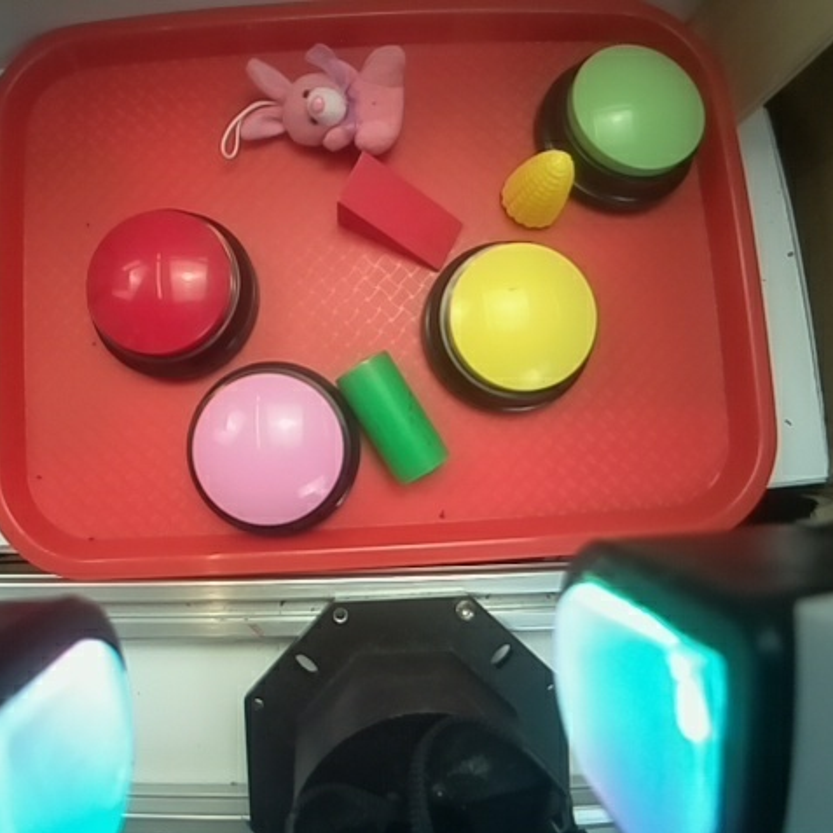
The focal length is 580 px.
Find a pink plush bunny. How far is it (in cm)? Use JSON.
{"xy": [325, 100], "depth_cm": 28.0}
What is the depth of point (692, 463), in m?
0.300
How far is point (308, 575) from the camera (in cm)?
29.9
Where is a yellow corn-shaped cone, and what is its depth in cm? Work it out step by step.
Location: (538, 187)
Edges: (512, 218), (572, 159)
Size in the image = sqrt((572 - 512)**2 + (218 - 159)**2) = 84 px
Actual size ~ 4.1 cm
Depth = focal length * actual size / size in the image = 580 * 4.1 / 84 = 28.3 cm
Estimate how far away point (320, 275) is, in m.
0.304
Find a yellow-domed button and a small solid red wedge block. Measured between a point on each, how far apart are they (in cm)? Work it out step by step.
Yellow-domed button: pixel (517, 320), depth ~ 27.3 cm
Small solid red wedge block: pixel (399, 210), depth ~ 29.2 cm
Gap in the image plane ~ 8.1 cm
Depth gap = 29.2 - 27.3 = 1.9 cm
Straight-line distance = sqrt(gap in the image plane**2 + depth gap**2) = sqrt(8.1**2 + 1.9**2) = 8.3 cm
